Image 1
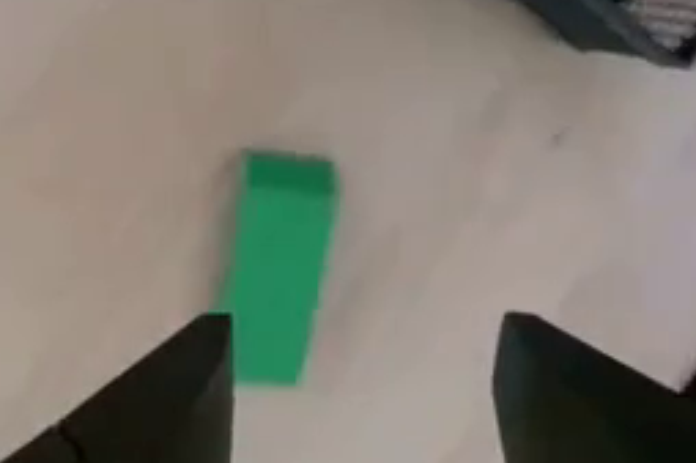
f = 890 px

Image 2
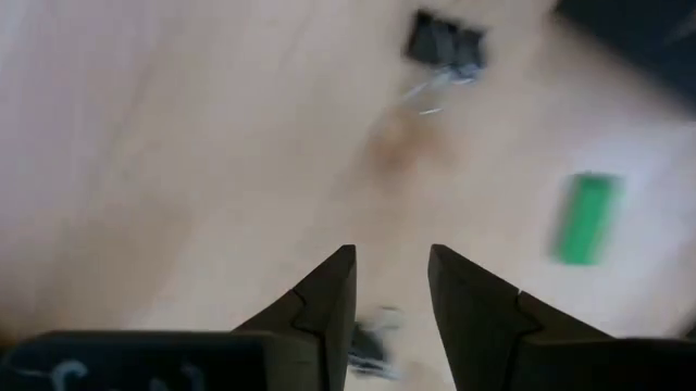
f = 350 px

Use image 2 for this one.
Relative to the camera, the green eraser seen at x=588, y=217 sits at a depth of 19.3 centimeters.
